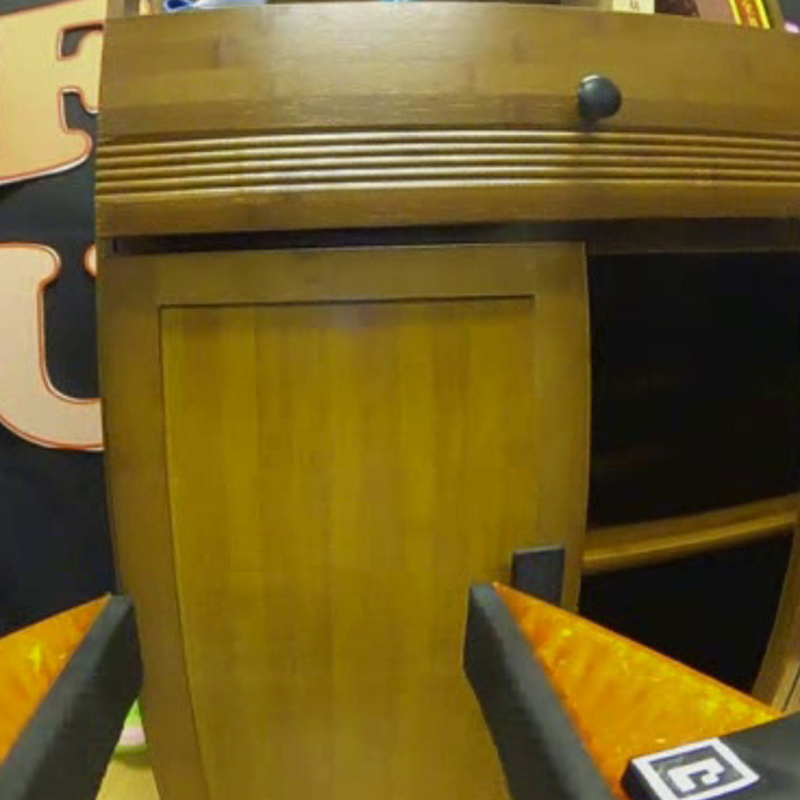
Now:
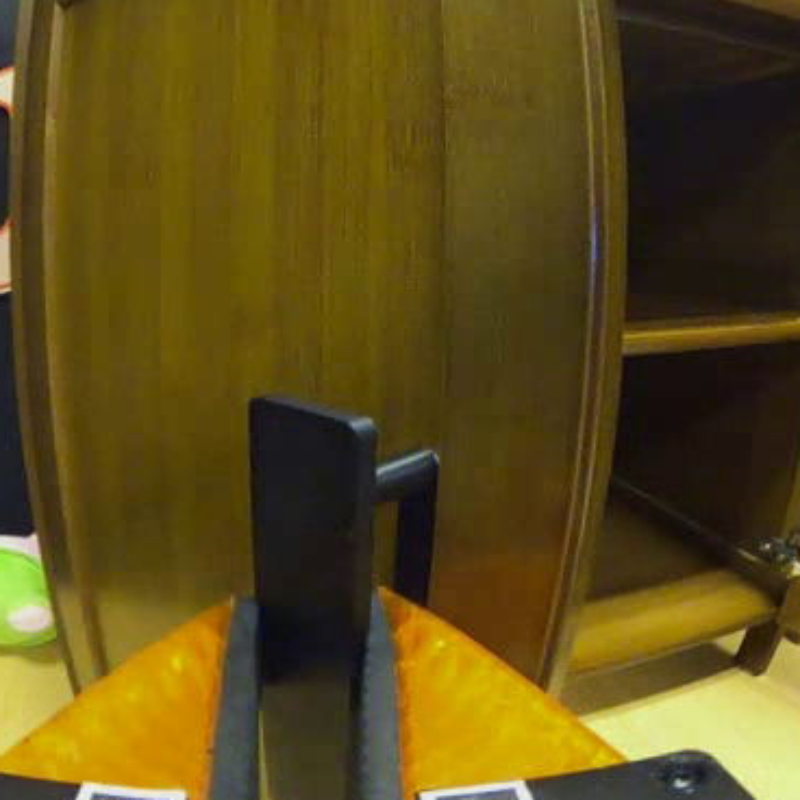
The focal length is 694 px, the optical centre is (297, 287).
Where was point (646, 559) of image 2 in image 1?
hidden
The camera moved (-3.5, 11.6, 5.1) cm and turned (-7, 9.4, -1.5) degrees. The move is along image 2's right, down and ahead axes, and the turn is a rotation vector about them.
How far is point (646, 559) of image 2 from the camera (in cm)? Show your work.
Match in image 1: hidden, so can't triangulate
Depth by eye ≈ 57.3 cm
